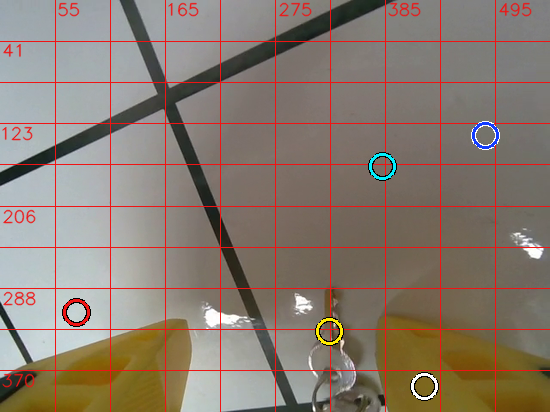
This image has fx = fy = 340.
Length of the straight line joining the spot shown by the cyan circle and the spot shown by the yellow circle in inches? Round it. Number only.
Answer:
2
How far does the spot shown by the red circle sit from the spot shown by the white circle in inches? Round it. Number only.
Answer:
4
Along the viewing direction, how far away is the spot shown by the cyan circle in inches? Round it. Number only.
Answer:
3
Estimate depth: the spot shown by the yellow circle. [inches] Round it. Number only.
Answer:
4
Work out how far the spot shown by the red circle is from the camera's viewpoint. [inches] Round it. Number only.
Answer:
5
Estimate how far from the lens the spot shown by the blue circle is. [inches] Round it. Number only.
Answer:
3
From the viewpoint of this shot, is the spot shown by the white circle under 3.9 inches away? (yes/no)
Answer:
yes
